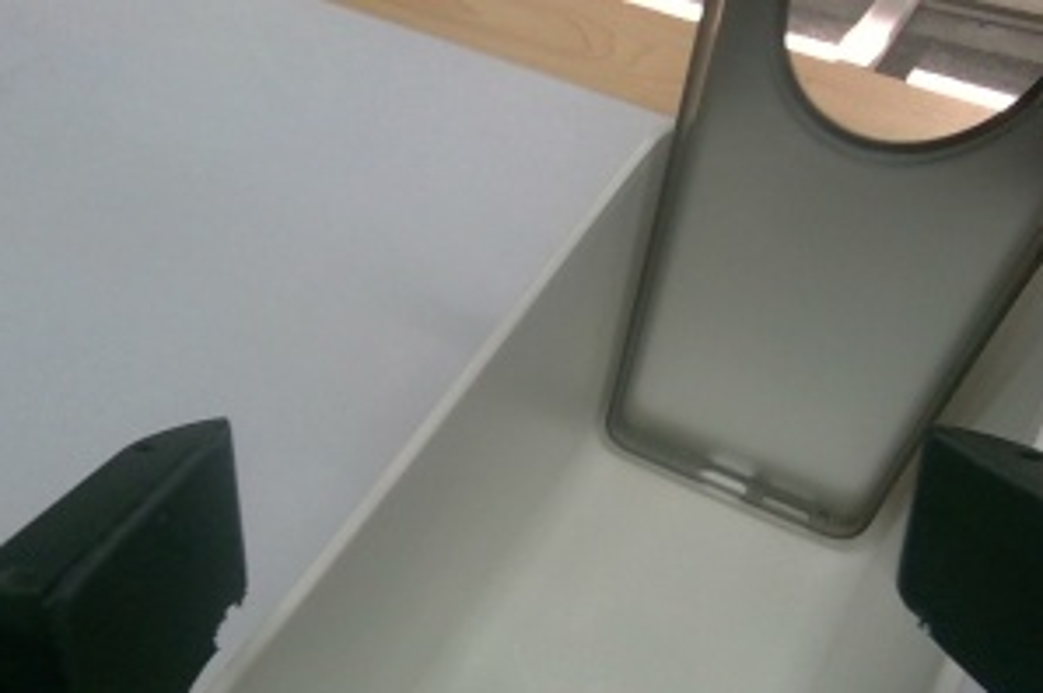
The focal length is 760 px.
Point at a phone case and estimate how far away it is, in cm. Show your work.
Location: (827, 299)
Endpoints: (689, 71), (1021, 293)
Apparent size = √((1021 - 689)² + (293 - 71)²) = 399 px
True size ≈ 8.8 cm
Depth = focal length × true size / apparent size = 760 × 8.8 / 399 = 16.8 cm
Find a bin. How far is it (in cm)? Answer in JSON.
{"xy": [495, 579], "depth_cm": 21.7}
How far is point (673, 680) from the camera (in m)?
0.203
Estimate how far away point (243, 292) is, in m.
0.292
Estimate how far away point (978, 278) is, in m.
0.166
